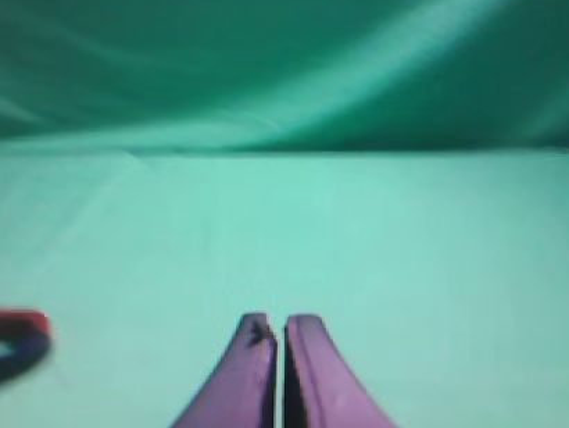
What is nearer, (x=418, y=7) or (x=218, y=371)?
(x=218, y=371)

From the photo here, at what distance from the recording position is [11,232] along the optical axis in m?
0.54

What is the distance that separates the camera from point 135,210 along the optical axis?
0.56 metres

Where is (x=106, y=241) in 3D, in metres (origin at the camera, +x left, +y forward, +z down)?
(0.137, 0.528, 0.021)

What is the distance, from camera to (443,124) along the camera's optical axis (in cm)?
65.5

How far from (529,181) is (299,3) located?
25.3 cm

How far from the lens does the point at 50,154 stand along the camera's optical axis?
656 millimetres

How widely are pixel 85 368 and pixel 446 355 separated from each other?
0.702 ft

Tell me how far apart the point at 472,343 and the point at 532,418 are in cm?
6.0

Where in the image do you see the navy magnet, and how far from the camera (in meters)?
[4, 355], 0.425 meters

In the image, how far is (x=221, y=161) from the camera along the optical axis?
2.077ft

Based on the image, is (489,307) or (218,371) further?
(489,307)

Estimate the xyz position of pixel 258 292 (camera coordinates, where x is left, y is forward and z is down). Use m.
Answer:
(0.017, 0.469, 0.053)

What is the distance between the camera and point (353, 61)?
619 mm

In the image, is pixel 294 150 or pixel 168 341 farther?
pixel 294 150

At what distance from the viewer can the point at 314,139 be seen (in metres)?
0.66

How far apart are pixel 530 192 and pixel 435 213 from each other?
90mm

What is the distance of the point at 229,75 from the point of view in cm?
62.9
